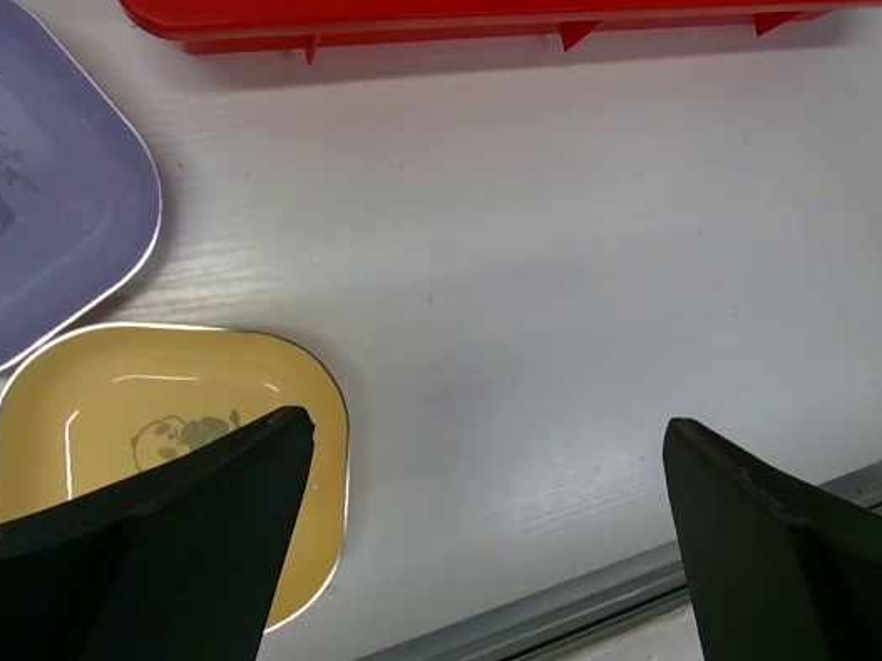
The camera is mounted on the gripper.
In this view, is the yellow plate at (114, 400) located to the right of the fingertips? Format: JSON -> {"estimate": false}
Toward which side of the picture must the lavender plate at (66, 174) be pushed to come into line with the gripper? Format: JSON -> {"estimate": "right"}
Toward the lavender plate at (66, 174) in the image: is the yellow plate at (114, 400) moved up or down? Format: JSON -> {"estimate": "up"}
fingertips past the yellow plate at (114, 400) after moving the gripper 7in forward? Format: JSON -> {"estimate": true}
